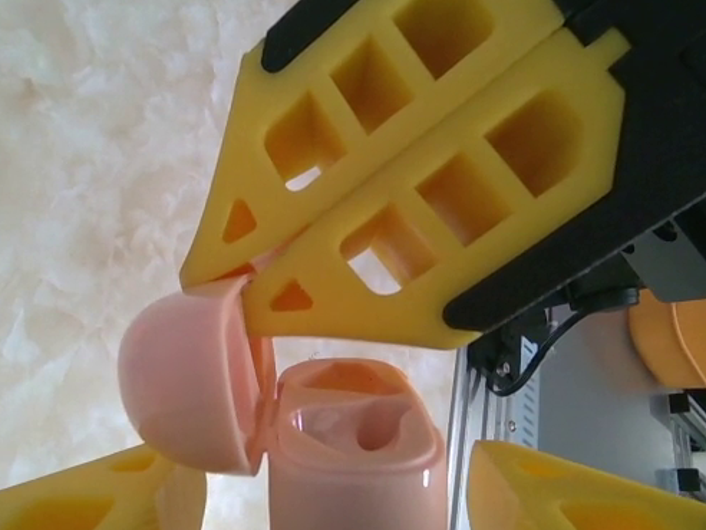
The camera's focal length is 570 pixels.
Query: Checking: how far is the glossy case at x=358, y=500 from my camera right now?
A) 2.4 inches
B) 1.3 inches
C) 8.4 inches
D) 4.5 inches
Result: A)
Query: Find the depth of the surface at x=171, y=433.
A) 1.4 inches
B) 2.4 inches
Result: B)
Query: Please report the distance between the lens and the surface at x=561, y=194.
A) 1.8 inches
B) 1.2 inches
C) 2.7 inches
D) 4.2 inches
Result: C)
